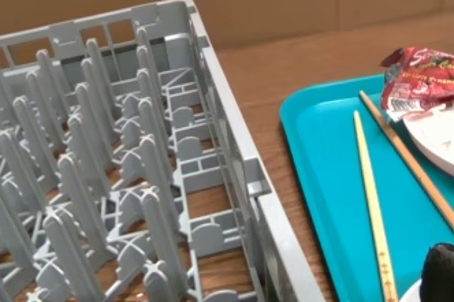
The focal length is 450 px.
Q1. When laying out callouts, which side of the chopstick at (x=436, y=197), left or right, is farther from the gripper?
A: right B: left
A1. A

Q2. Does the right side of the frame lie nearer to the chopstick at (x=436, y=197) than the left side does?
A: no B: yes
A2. B

